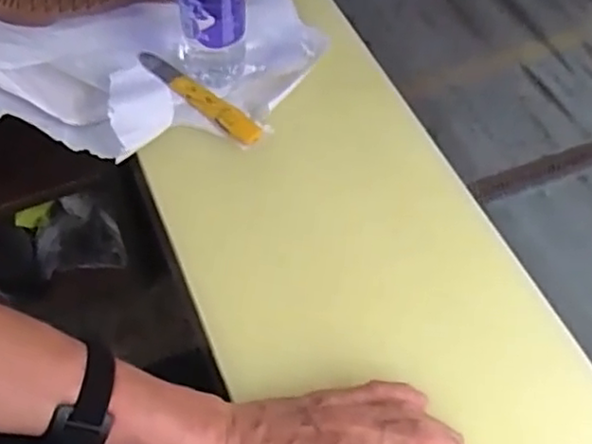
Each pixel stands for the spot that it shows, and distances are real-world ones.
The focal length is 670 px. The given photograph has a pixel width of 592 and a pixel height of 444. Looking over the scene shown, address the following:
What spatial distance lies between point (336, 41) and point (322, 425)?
0.385m

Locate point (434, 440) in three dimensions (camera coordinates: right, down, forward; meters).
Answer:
(0.090, 0.143, 0.464)

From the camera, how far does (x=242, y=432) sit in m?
0.448

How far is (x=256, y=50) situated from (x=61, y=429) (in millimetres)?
413

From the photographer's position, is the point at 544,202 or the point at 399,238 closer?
the point at 399,238

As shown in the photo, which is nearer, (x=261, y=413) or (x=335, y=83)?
(x=261, y=413)

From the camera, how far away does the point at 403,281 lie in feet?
1.911

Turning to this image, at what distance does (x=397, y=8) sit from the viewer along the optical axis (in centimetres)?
78.0

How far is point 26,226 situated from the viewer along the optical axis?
1198 millimetres

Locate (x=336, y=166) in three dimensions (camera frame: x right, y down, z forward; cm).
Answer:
(3.6, -5.2, 61.2)

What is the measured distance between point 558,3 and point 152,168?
0.547m

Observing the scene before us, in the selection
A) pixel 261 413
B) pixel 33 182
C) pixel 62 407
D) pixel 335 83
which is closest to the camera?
pixel 62 407

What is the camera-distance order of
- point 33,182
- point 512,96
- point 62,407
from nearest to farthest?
point 62,407 → point 512,96 → point 33,182

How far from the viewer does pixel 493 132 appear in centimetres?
73.5

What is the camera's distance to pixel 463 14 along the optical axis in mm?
773

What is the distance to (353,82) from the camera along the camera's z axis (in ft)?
2.079

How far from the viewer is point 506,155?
72.4cm

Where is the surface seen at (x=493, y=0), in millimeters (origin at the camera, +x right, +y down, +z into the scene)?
(227, -257, 779)

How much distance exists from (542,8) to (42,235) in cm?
90.1

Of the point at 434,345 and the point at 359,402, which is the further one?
the point at 434,345

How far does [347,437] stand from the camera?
451mm

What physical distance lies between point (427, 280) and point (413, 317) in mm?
33

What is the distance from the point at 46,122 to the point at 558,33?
22.69 inches
